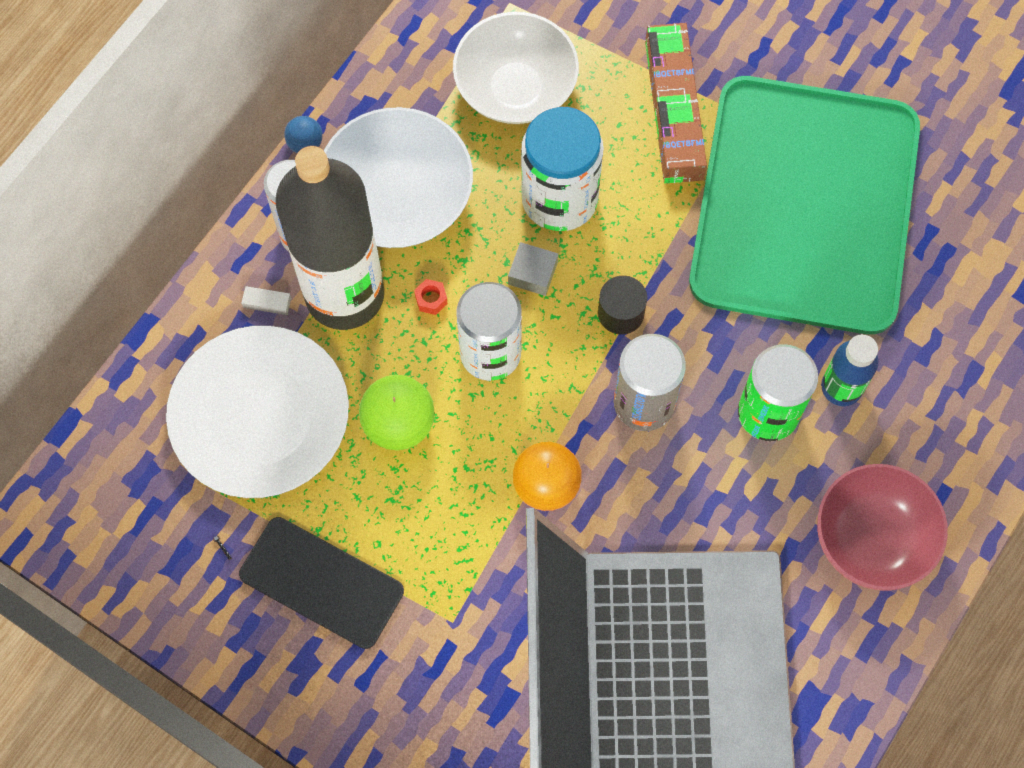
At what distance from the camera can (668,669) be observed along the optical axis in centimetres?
166.9

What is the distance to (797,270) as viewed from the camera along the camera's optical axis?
1.827 meters

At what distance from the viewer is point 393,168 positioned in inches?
73.61

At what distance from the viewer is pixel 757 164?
187.1 cm

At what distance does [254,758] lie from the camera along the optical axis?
2.420 meters

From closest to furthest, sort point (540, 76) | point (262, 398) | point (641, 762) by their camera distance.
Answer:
1. point (641, 762)
2. point (262, 398)
3. point (540, 76)

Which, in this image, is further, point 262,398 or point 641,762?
point 262,398

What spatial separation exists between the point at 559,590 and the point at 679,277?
0.416m

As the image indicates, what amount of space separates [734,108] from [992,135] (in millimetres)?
293

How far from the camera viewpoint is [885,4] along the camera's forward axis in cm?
194.5

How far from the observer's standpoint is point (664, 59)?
187.8 cm

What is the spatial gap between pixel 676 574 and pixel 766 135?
0.524 m

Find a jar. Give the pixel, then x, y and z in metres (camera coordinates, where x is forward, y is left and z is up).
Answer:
(561, 168), at (1.719, -0.051, 0.223)

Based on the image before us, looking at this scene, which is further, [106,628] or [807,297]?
[807,297]

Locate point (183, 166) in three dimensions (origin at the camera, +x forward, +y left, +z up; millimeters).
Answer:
(1932, 381, 253)

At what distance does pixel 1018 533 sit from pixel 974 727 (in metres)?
0.307

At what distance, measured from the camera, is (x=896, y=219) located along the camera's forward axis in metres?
1.848

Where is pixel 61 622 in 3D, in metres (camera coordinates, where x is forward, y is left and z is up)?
(2.394, 0.648, -0.343)

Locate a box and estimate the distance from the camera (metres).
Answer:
(675, 103), 1.859 metres
